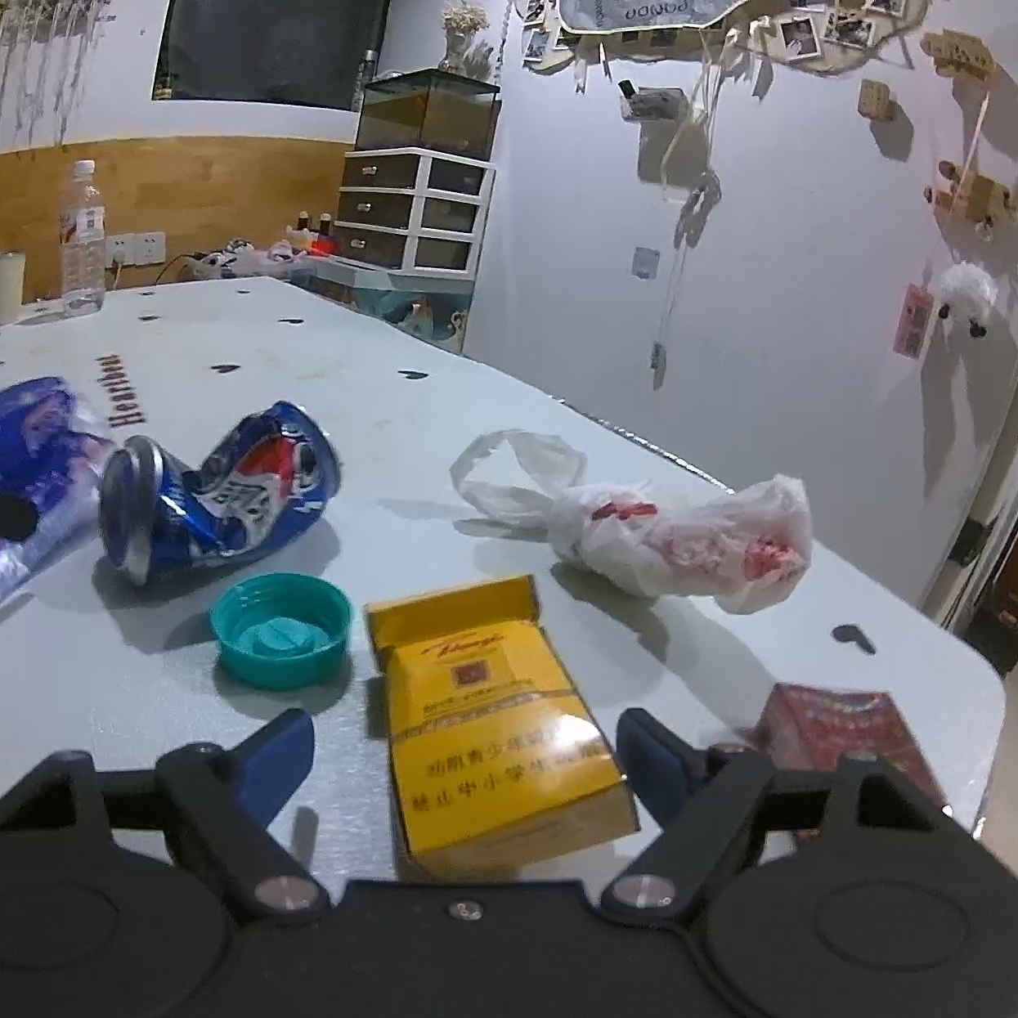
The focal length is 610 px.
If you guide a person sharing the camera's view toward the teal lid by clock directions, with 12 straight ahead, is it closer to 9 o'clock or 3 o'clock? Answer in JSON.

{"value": "9 o'clock"}

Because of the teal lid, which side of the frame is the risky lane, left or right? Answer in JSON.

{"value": "left"}

